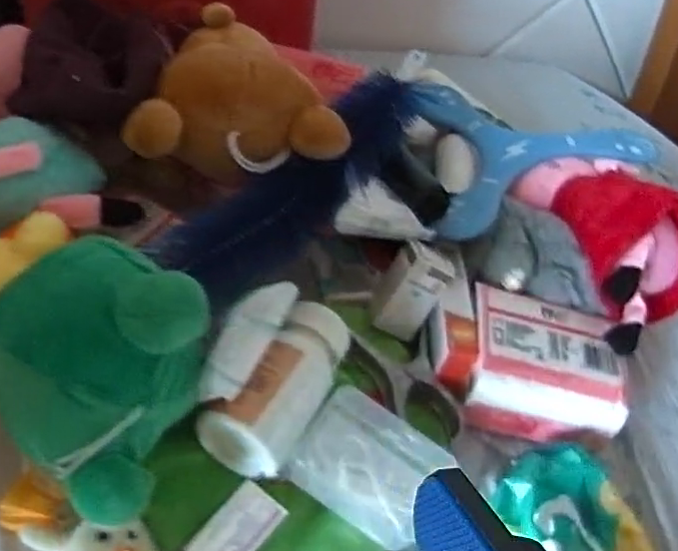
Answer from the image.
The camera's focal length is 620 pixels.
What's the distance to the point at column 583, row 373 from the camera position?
Maybe 15.1 in.
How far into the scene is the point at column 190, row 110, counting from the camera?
It's about 14.8 in away.
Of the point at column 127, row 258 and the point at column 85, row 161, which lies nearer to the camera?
The point at column 127, row 258 is in front.
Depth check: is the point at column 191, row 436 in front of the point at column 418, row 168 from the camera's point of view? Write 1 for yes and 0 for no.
1
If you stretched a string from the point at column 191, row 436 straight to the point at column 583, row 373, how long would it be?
My estimate is 10.0 in.
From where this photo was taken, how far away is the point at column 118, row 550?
That's 10.5 in.
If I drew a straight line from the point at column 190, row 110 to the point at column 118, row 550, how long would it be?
Just about 10.5 in.
